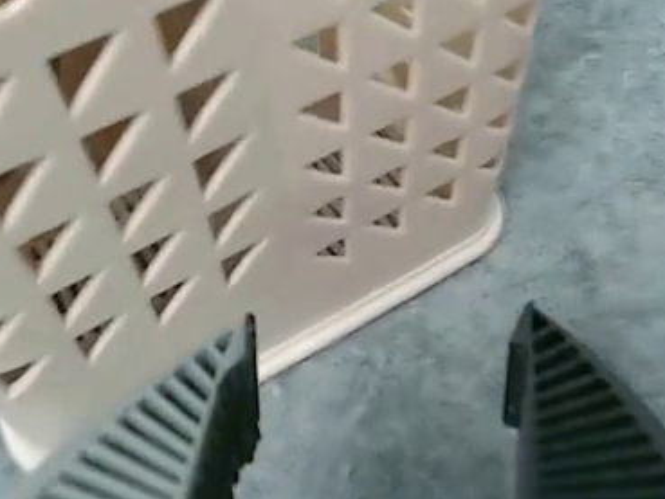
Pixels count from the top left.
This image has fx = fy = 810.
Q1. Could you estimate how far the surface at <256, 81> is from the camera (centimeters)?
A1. approx. 12.4cm

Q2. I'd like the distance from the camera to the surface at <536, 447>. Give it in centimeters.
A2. approx. 9.6cm

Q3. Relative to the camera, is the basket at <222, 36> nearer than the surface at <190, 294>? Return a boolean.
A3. true

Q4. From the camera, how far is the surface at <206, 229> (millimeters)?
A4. approx. 143mm

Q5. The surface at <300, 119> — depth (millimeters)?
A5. approx. 136mm

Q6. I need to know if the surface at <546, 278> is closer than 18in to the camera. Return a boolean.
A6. true

